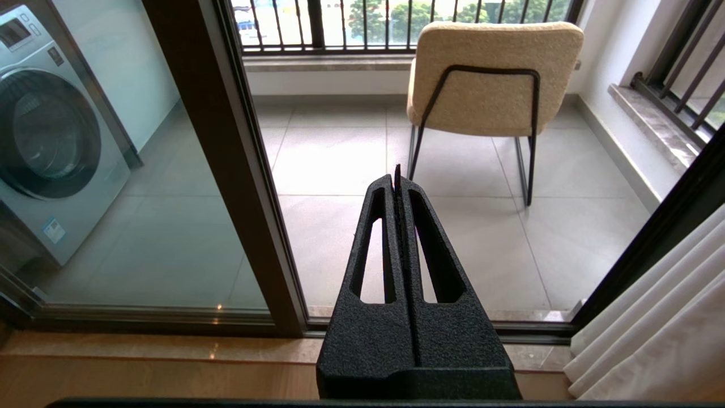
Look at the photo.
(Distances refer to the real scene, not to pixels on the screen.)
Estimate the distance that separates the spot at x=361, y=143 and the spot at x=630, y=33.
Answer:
144.4 cm.
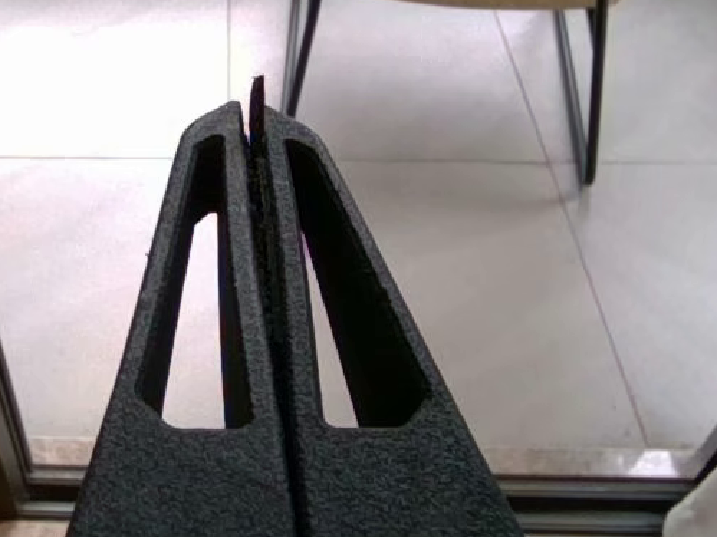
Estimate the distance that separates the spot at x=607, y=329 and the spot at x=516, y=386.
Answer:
20.3 cm.
